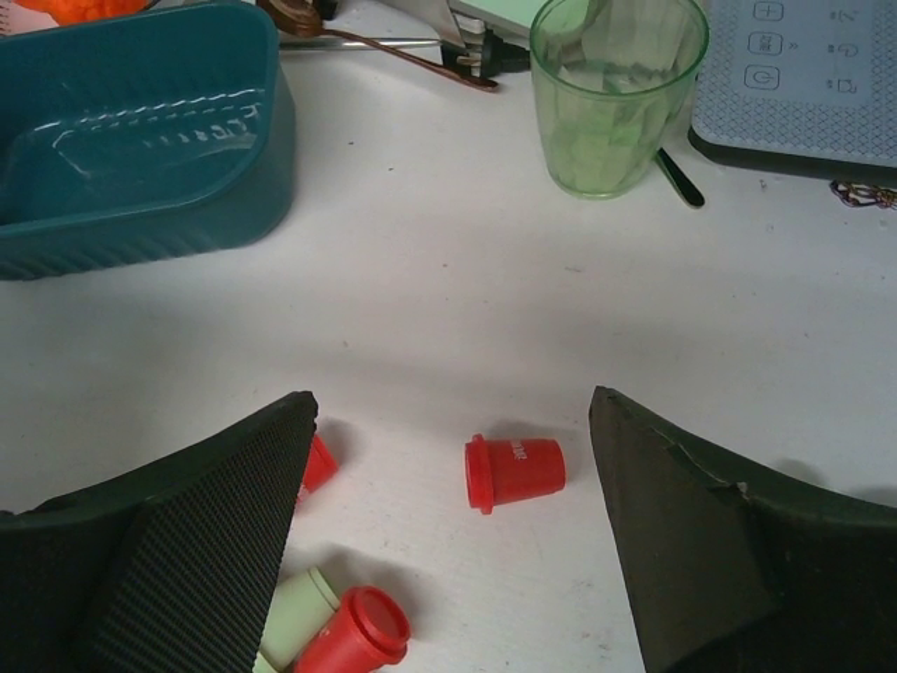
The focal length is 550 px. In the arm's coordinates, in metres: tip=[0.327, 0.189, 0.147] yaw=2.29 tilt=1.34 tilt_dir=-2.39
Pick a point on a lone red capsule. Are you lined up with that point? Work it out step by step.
Lone red capsule: pixel (515, 473)
Where the gripper would land if lowered straight down: (474, 485)
Offset right in the image: about 0.017 m
Offset up in the image: about 0.006 m
Image right, in the arm's axes = (cos(yaw), sin(yaw)) = (cos(2.29), sin(2.29)) = (-0.659, 0.752)
Image up, in the arm's axes = (-sin(yaw), cos(yaw)) = (-0.752, -0.659)
Move = offset right * image right + offset up * image up = 0.017 * (-0.659, 0.752) + 0.006 * (-0.752, -0.659) = (-0.016, 0.009) m
Target = tip + move = (0.327, 0.189) + (-0.016, 0.009) = (0.311, 0.198) m
Length of the move = sqrt((-0.016)^2 + 0.009^2) = 0.018 m
Lined up (within 0.02 m)? 0.018 < 0.02, so yes
